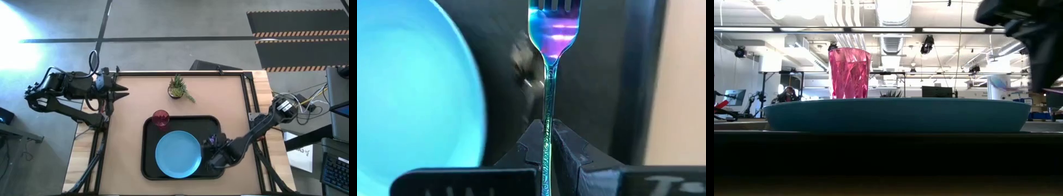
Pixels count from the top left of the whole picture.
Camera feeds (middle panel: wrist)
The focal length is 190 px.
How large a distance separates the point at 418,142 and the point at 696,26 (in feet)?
0.96

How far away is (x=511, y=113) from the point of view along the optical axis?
0.19 metres

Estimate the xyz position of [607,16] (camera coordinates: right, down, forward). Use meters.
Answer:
(0.067, -0.072, 0.162)

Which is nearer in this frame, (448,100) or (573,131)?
(573,131)

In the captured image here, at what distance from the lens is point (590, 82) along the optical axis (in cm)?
17.0

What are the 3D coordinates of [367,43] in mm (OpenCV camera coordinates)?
(-187, -62, 213)

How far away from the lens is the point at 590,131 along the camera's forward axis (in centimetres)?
17.6

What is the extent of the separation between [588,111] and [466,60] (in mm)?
126

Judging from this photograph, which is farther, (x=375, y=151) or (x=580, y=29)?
(x=375, y=151)

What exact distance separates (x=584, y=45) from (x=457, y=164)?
17.7 cm

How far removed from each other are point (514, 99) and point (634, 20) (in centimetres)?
12.9

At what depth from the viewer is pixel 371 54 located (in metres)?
0.22

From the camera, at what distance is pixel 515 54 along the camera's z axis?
0.596 ft

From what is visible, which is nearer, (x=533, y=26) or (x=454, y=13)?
(x=533, y=26)

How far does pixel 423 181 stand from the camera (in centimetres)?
3.4

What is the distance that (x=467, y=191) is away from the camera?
0.115 ft

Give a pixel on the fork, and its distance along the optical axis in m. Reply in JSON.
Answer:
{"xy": [550, 65], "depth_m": 0.098}

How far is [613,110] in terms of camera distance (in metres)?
0.17
